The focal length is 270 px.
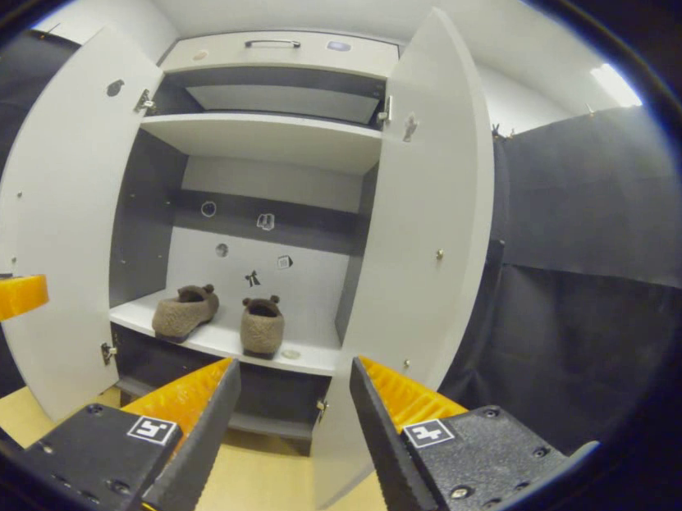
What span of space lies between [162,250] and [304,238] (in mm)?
385

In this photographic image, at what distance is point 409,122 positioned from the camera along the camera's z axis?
0.862ft

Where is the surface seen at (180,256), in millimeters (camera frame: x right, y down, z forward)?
(-443, 1, 631)

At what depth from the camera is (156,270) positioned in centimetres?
56.0

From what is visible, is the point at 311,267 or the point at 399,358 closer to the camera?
the point at 399,358

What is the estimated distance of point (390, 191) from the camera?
0.324 m

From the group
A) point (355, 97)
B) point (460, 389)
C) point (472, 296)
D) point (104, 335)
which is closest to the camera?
point (472, 296)

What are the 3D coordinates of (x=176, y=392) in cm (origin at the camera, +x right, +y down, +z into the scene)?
(-7.2, 7.2, 8.7)

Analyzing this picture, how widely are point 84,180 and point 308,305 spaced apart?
1.987ft

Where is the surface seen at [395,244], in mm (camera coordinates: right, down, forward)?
(59, -13, 279)

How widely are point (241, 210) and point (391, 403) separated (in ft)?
2.149

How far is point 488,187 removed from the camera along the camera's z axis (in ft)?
0.472

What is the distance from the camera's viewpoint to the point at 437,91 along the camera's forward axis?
193 mm

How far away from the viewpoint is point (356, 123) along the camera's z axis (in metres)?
0.633

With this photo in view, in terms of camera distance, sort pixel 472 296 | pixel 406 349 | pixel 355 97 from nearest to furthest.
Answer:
pixel 472 296
pixel 406 349
pixel 355 97

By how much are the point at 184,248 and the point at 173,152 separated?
0.305 meters

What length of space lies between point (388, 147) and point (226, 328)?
47.7 cm

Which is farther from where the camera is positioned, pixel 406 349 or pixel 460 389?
pixel 460 389

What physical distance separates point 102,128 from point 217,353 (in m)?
0.492

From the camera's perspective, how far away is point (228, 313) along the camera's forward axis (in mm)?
564

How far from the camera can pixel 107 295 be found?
1.144ft

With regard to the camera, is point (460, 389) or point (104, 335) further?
point (460, 389)

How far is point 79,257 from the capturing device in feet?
0.867
